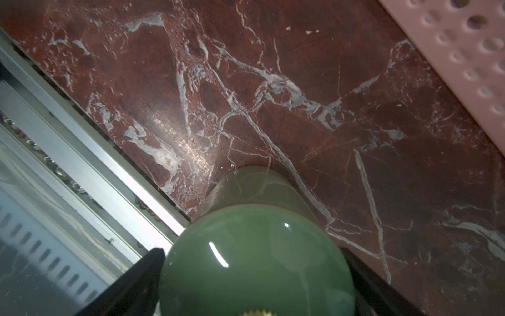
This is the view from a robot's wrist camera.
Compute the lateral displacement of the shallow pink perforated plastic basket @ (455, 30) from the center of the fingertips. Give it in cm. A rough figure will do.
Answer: About 12 cm right, I think.
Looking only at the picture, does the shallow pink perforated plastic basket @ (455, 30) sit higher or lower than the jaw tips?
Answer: In the picture, the shallow pink perforated plastic basket @ (455, 30) appears higher than the jaw tips.
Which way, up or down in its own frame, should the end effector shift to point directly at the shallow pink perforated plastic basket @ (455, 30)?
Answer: It's up in the gripper's frame.
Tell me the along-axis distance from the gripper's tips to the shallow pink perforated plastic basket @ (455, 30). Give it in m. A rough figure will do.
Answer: Looks like 0.06 m.
